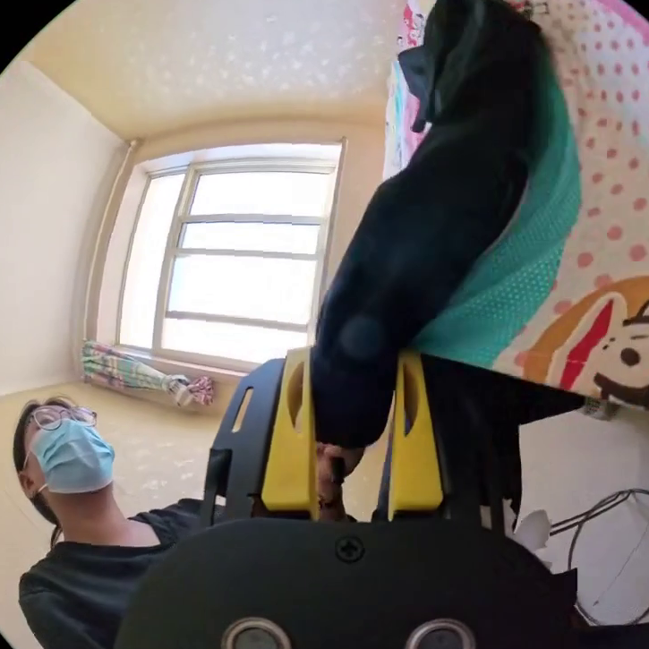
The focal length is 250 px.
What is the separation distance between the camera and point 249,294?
171.3 centimetres

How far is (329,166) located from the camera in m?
1.65

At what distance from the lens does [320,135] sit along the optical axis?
1.48m

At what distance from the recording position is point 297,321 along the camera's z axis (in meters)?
1.67

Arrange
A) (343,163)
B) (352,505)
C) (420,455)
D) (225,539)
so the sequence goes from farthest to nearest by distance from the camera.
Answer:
(343,163)
(352,505)
(420,455)
(225,539)

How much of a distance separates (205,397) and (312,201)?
1.51 meters

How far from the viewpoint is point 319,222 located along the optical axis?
166.3 centimetres

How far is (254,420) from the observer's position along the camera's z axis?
0.08m

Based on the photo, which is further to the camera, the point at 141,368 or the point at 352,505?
the point at 141,368

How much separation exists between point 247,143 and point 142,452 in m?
2.01

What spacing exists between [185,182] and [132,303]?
1091mm

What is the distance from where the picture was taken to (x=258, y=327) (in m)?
1.70

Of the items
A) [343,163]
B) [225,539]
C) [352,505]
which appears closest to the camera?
[225,539]

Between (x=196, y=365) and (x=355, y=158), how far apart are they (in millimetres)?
1738

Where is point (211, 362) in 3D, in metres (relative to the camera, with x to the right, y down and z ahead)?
(-0.814, 0.257, 1.691)

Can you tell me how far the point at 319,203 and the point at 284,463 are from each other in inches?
73.36

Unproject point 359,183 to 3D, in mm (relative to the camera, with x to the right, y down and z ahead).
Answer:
(199, -883, 1427)

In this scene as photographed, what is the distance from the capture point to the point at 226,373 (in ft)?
5.15

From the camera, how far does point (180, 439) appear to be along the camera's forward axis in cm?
116.4

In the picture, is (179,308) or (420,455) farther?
(179,308)

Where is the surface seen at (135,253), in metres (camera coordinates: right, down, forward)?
(-1.669, -0.666, 1.845)

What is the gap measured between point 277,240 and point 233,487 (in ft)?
5.88

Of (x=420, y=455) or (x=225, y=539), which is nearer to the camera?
(x=225, y=539)
